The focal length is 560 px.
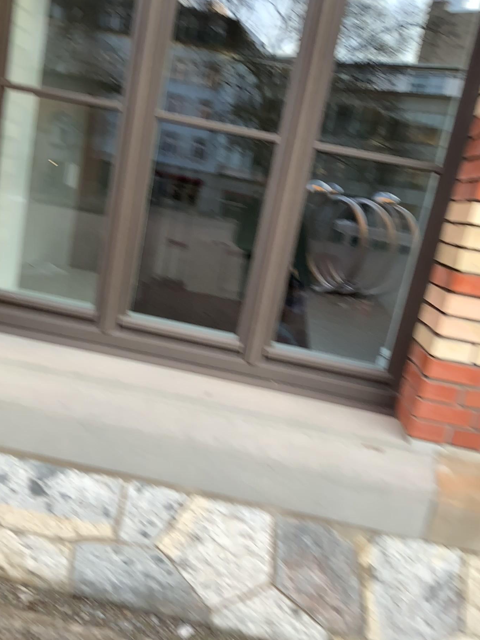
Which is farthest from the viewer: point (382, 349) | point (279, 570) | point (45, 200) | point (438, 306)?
point (45, 200)

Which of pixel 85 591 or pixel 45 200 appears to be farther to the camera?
pixel 45 200

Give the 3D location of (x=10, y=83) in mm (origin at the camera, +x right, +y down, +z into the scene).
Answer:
(-847, -873, 2067)

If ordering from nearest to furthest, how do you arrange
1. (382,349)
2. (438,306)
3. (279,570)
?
1. (438,306)
2. (279,570)
3. (382,349)

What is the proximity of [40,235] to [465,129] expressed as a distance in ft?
11.6

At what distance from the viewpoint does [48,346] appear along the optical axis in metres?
2.07

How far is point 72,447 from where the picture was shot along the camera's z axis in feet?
6.26

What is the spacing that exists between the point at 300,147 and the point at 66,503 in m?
1.49

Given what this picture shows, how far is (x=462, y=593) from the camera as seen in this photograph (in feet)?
6.31

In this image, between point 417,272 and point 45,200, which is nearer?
point 417,272

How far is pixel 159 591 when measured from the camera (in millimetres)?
2031

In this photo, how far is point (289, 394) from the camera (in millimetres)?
2075

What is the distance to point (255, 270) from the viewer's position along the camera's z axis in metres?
2.07

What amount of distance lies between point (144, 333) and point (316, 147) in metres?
0.95

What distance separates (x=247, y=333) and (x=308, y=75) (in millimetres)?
936

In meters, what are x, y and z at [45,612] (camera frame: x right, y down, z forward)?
(-0.66, 0.99, 1.92)

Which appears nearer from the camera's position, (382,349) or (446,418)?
(446,418)

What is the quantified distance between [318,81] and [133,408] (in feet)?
4.22

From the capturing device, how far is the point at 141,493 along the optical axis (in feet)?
6.34

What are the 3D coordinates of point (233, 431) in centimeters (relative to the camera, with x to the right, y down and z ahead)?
(-2, 38, 190)

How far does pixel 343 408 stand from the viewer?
6.73ft

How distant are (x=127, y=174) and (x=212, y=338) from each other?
69 centimetres

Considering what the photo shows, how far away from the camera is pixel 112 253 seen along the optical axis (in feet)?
6.85
